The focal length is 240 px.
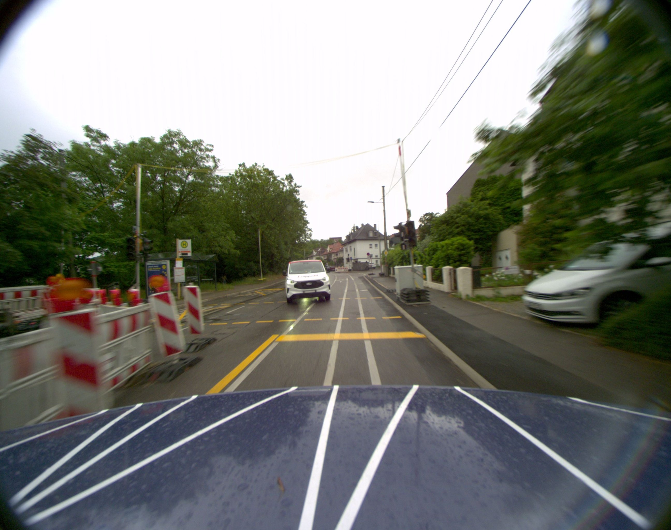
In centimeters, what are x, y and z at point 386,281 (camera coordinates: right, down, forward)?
(431, 124, 2068)

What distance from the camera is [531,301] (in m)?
5.31

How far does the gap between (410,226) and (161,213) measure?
21.7 metres

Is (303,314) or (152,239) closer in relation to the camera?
(303,314)

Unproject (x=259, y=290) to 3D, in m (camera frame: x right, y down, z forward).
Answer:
(-6.50, 1.90, 19.69)

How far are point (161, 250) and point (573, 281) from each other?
817 inches

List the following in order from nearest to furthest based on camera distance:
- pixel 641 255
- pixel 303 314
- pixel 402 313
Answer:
pixel 641 255 → pixel 402 313 → pixel 303 314

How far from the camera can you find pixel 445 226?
1747 centimetres

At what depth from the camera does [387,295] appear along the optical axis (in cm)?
1204

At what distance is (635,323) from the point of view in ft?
11.0

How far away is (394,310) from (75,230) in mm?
13428

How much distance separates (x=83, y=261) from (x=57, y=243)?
3.82m

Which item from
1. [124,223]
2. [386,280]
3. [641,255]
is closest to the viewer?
[641,255]

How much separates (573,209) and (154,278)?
16950 millimetres

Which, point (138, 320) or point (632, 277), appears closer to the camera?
point (138, 320)

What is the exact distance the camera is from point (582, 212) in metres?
4.09

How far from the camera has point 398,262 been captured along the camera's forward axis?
62.1ft

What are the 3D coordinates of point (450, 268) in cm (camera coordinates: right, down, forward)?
(524, 4, 1085)

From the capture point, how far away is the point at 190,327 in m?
4.71

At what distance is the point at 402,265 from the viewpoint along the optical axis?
18771mm

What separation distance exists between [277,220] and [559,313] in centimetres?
3095

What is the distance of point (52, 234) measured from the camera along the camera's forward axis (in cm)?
946

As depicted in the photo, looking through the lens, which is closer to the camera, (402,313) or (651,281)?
(651,281)
